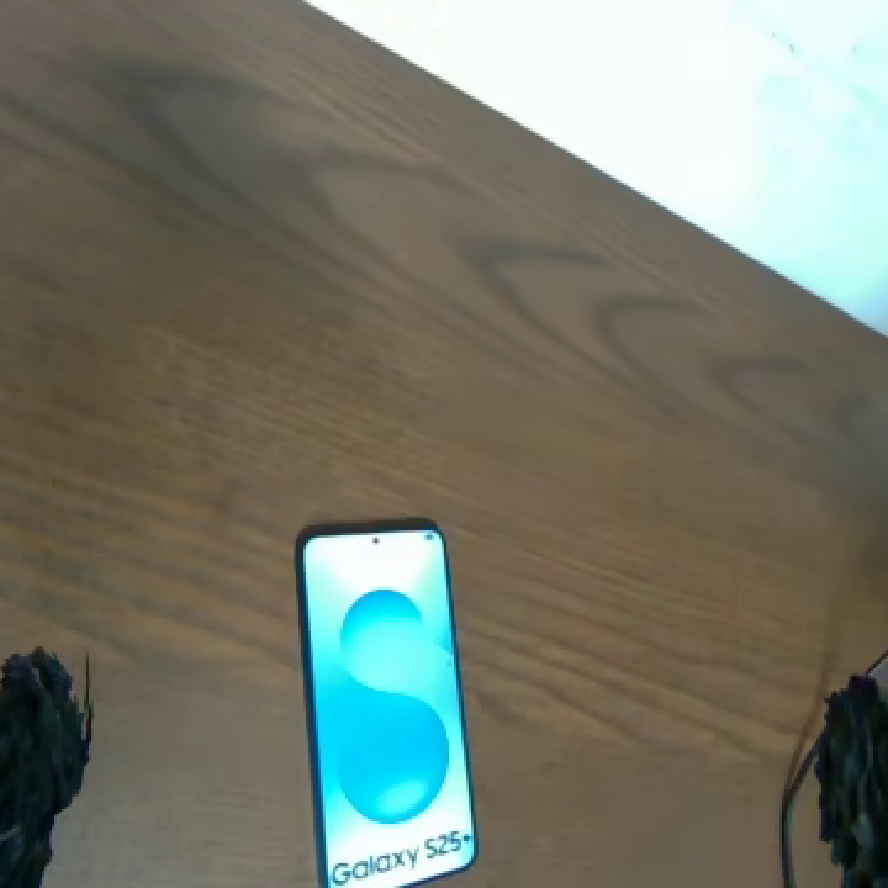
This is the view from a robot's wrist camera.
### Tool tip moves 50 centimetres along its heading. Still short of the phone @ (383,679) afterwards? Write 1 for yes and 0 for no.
0

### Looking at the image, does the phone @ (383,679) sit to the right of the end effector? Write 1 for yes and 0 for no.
0

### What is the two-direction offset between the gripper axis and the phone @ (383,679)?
left 3.1 centimetres / down 18.4 centimetres

